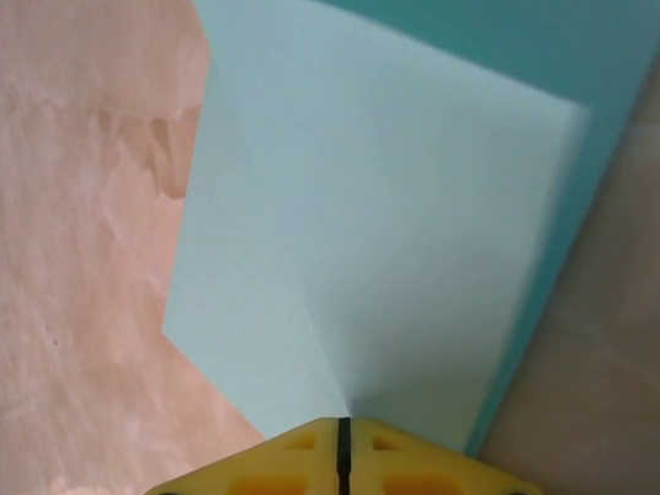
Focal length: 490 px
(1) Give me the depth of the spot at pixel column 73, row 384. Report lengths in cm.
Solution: 19.7
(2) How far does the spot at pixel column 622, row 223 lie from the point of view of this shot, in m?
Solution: 0.062
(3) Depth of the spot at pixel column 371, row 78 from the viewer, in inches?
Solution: 3.4
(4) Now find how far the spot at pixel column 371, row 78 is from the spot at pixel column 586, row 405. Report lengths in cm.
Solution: 6.3
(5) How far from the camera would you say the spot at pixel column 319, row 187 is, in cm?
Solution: 9.7
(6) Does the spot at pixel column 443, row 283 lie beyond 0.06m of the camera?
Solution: yes
